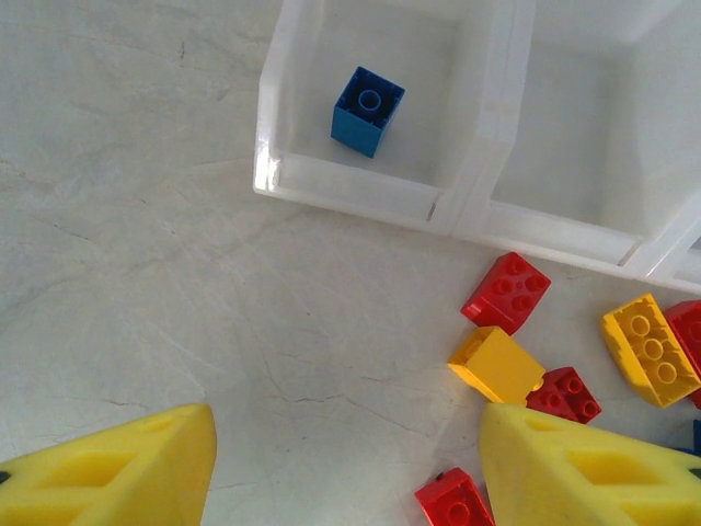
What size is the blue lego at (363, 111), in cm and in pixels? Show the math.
Actual size ≈ 4.5 cm
Opposite edges: (347, 145), (380, 78)
Size in pixels = √((380 - 347)² + (145 - 78)²) = 75 px
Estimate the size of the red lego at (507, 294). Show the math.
Actual size ≈ 4.7 cm
Opposite edges: (485, 325), (529, 264)
Size in pixels = √((529 - 485)² + (325 - 264)²) = 75 px
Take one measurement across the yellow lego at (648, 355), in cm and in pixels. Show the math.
Actual size ≈ 6.4 cm
Opposite edges: (621, 307), (675, 401)
Size in pixels = √((675 - 621)² + (401 - 307)²) = 108 px
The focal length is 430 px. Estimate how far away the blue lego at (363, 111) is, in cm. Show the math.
Distance = focal length · actual size / size in pixels = 430 · 4.5 / 75 = 25.8 cm
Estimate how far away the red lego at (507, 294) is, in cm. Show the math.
Distance = focal length · actual size / size in pixels = 430 · 4.7 / 75 = 26.9 cm
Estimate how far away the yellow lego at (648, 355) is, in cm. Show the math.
Distance = focal length · actual size / size in pixels = 430 · 6.4 / 108 = 25.5 cm
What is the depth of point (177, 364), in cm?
25.8
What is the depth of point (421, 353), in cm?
27.3
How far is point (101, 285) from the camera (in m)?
0.26
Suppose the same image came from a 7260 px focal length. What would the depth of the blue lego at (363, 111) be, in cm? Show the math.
Distance = focal length · actual size / size in pixels = 7260 · 4.5 / 75 = 435.6 cm
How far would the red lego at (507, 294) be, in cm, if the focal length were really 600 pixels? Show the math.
Distance = focal length · actual size / size in pixels = 600 · 4.7 / 75 = 37.6 cm
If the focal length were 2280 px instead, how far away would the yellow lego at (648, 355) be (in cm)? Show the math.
Distance = focal length · actual size / size in pixels = 2280 · 6.4 / 108 = 135.1 cm
